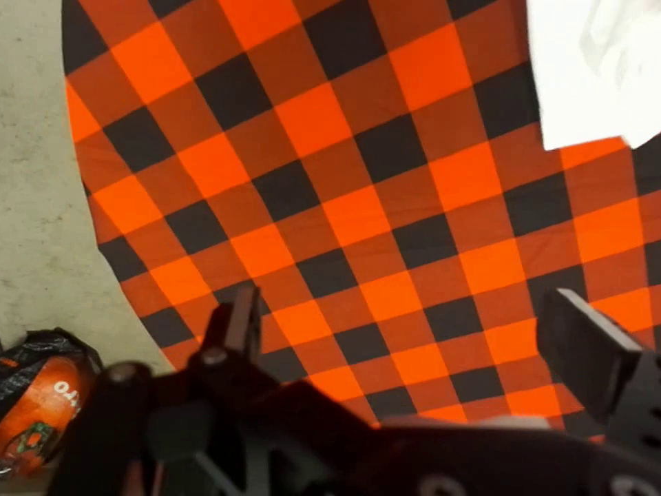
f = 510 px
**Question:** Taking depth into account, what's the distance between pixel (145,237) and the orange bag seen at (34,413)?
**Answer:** Roughly 1.267 metres.

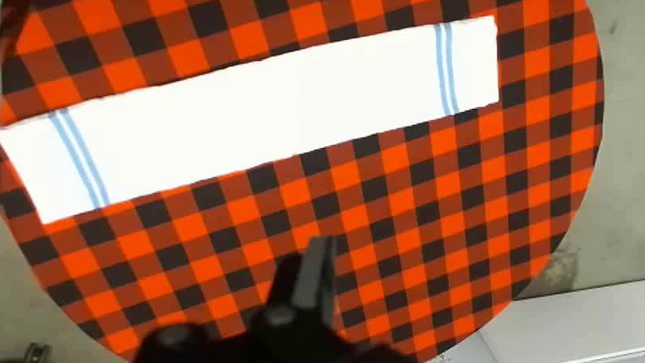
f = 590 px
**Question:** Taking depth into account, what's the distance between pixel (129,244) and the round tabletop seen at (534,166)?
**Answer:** Roughly 0.646 metres.

